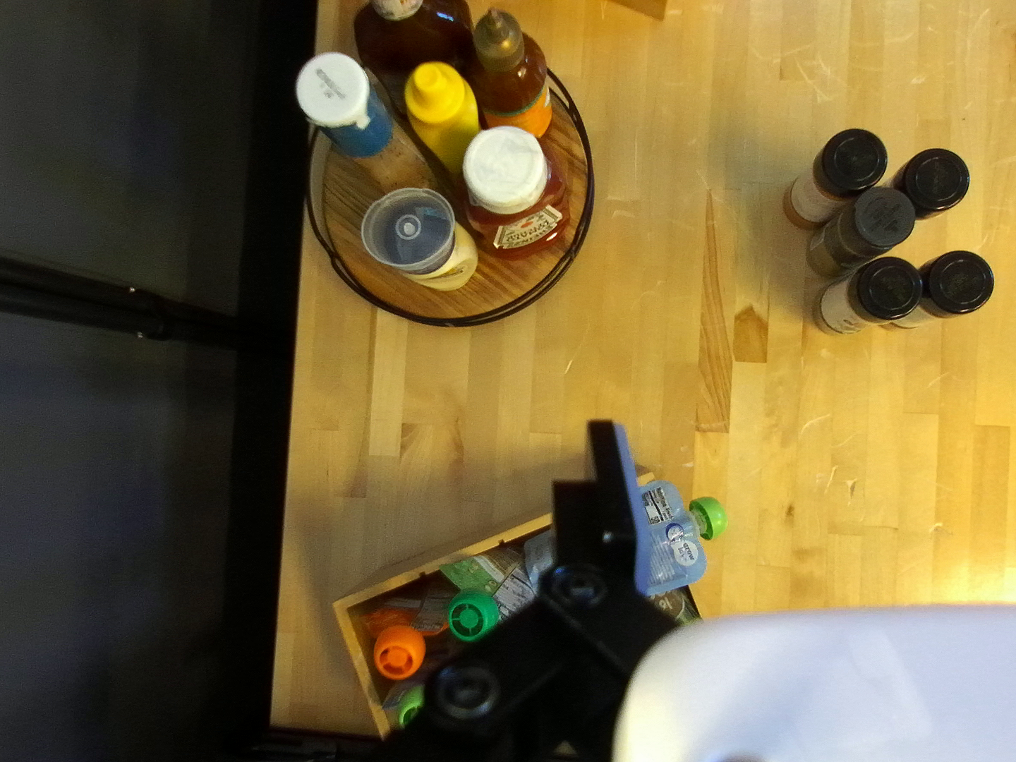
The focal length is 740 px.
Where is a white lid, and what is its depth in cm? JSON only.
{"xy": [506, 162], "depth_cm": 47.0}
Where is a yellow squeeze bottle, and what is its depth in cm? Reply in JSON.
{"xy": [440, 101], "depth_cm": 48.2}
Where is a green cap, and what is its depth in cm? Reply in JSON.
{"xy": [473, 609], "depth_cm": 48.8}
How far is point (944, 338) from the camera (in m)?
0.614
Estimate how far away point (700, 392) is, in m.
0.631
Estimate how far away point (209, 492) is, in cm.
81.8
